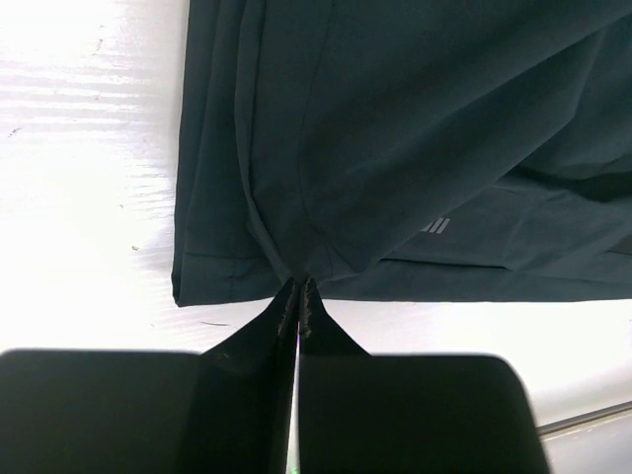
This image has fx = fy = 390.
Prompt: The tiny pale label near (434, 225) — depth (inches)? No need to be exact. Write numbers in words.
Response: Seven inches.

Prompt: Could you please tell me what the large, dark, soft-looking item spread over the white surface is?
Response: A piece of dark fabric

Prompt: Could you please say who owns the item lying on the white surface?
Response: I'm sorry, but the photo can't tell me who owns it.

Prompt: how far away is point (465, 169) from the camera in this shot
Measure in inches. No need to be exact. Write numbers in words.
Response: Six inches.

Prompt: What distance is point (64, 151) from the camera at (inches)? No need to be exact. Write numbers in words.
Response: Five inches.

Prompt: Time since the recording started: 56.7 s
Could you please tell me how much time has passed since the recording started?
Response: 56.7 seconds have passed since the recording started.

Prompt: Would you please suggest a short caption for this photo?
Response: Gripper reaching for folded dark cloth

